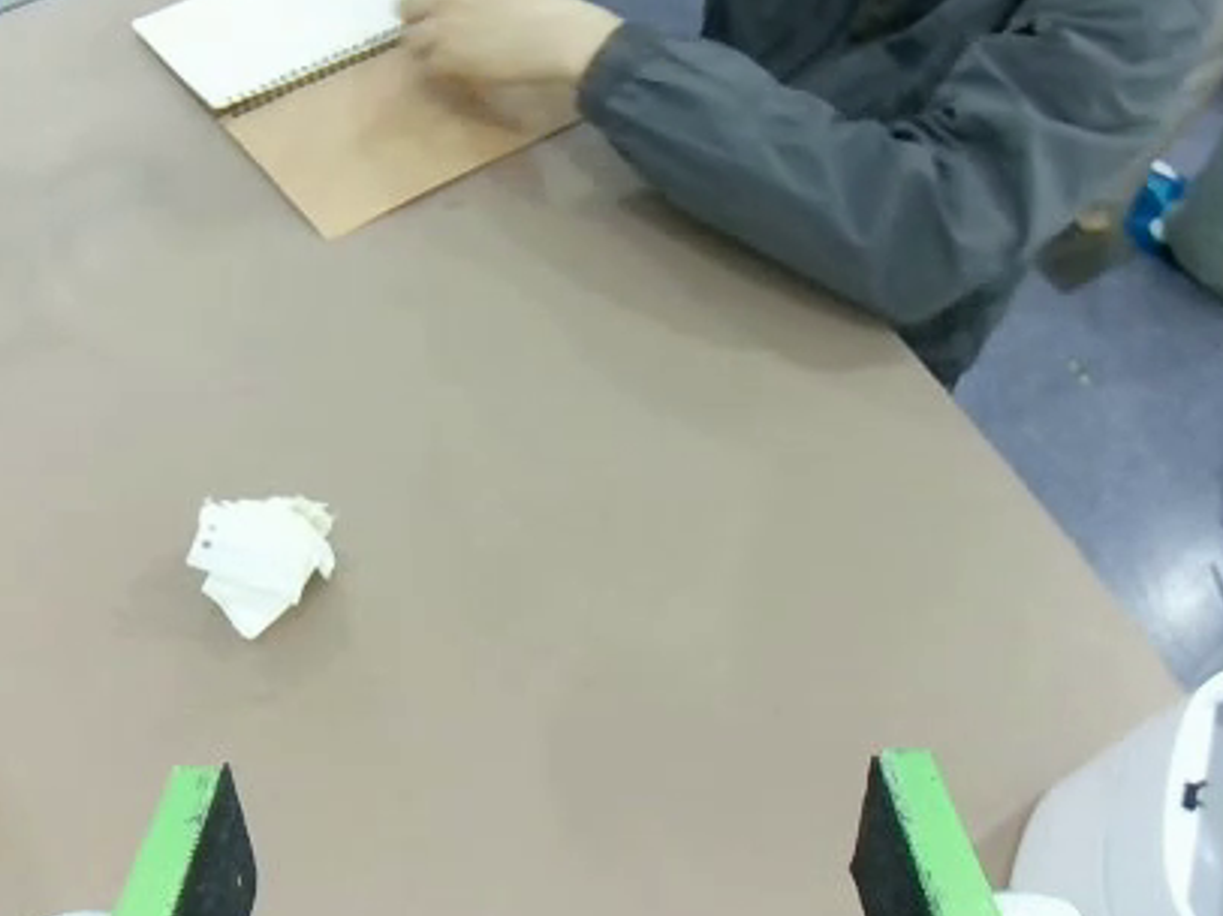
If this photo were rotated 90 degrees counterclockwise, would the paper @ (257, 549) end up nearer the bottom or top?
bottom
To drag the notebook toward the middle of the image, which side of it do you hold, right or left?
right
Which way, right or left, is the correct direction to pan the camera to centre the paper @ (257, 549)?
left
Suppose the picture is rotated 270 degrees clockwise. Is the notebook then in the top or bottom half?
bottom
